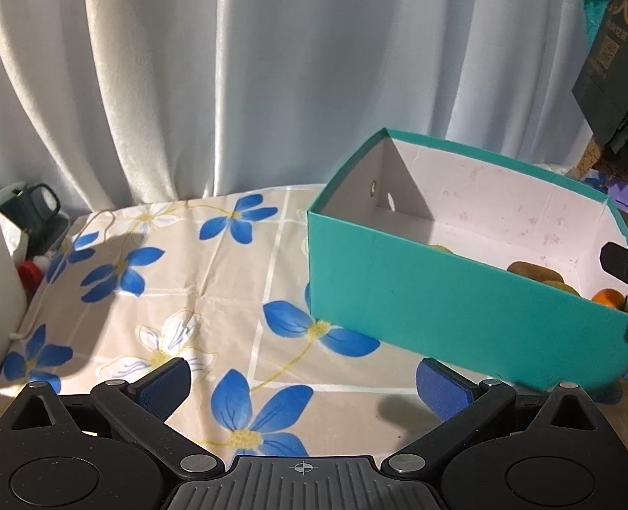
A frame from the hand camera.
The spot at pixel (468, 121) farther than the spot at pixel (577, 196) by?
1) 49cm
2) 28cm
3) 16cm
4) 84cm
3) 16cm
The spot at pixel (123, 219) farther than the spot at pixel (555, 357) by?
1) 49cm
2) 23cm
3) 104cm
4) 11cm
2) 23cm
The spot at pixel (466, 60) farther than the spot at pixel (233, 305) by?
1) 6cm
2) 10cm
2) 10cm
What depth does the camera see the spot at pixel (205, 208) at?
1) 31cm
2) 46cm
2) 46cm
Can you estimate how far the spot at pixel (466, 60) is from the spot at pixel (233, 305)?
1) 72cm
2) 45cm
2) 45cm
